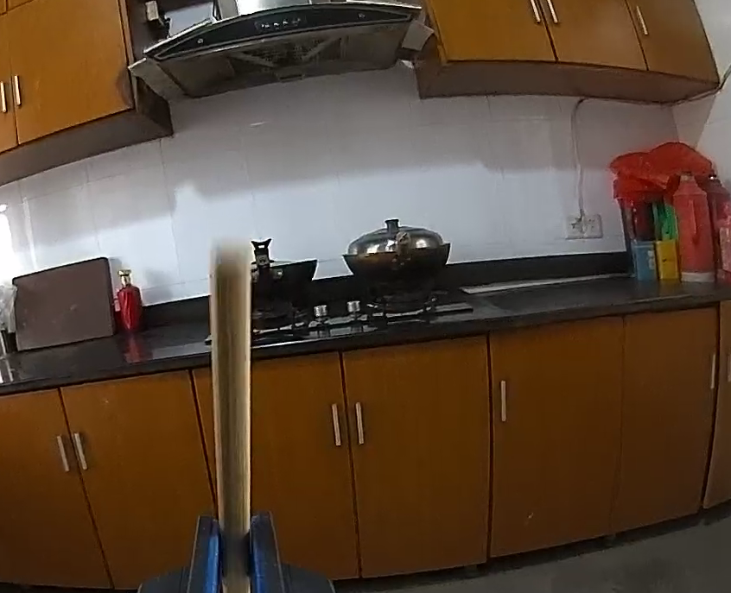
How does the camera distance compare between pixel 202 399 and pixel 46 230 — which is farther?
pixel 46 230

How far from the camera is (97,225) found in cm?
177.9

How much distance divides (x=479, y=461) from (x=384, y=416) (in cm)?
29.6

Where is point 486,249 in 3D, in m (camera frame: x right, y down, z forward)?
(0.439, -0.179, 1.890)

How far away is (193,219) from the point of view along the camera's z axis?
5.921 feet

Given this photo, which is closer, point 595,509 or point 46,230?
point 595,509

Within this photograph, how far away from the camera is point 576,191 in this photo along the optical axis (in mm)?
1901

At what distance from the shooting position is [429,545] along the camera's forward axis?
1382 mm

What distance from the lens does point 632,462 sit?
1399mm

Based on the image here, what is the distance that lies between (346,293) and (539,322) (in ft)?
1.936

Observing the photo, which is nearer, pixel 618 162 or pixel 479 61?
pixel 479 61

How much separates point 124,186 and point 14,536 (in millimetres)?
1287

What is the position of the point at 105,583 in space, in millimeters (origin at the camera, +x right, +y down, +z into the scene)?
(-766, 869, 1308)

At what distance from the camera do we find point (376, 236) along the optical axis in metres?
1.544

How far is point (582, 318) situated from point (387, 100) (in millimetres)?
1004

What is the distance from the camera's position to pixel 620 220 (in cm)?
191.8

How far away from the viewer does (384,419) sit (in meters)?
1.330

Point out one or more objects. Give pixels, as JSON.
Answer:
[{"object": "dark counter", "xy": [538, 293]}]
